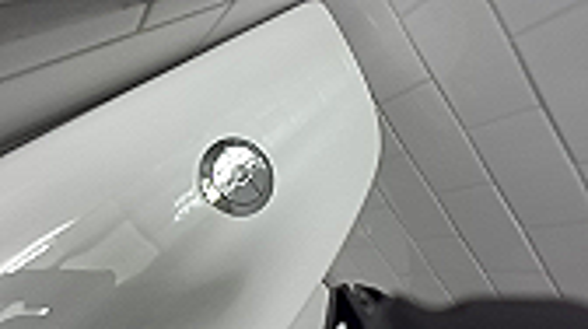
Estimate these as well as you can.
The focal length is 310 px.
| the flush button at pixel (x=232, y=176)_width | 5 cm |
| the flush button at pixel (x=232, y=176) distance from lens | 23 cm |
